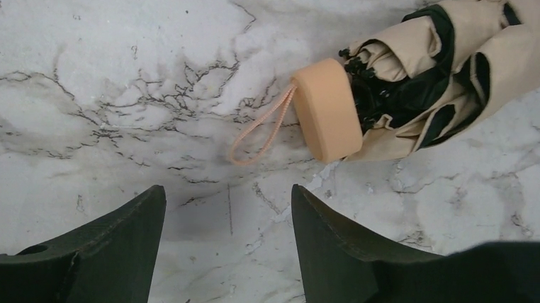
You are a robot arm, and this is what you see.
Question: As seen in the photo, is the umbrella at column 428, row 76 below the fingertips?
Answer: no

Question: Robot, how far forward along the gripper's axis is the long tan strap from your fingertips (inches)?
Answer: ~1.8 inches

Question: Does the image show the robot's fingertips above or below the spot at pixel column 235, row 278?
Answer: above

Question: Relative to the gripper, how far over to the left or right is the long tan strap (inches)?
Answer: right: 1.2 inches

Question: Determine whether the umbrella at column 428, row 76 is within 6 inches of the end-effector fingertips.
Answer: yes

